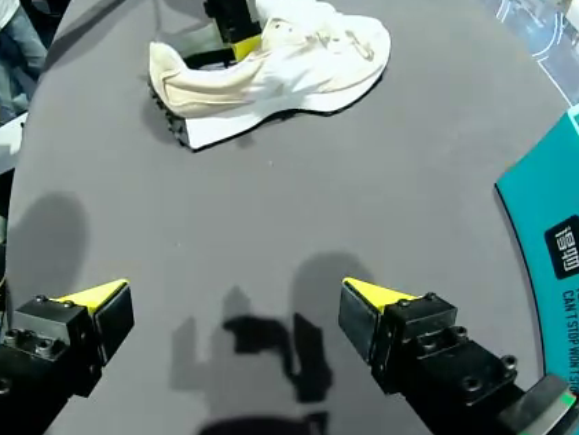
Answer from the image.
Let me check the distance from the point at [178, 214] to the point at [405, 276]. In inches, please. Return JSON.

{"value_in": 8.9}

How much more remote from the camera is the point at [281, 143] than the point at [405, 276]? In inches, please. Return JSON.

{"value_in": 1.7}

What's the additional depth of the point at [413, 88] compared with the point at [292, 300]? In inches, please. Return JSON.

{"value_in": 3.2}

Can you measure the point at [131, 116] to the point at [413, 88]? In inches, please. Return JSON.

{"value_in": 14.4}

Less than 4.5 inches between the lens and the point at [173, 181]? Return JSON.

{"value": false}

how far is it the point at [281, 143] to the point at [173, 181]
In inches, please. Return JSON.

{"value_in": 4.7}

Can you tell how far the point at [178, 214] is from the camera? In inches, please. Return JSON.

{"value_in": 10.7}

